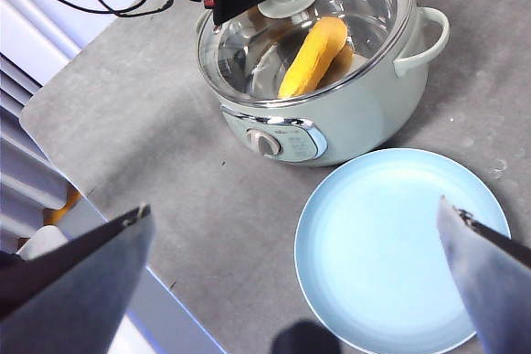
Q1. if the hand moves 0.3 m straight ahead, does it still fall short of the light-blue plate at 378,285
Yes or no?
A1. No

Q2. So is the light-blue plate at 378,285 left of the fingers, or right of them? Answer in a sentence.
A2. To center on the light-blue plate at 378,285, the arm must translate right.

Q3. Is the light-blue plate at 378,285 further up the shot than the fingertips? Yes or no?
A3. No.

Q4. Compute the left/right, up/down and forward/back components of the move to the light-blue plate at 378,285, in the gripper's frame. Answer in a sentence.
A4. In the end effector's own frame, reaching the light-blue plate at 378,285 takes a move of 0.075 m to the right, 0.199 m down and 0.195 m forward.

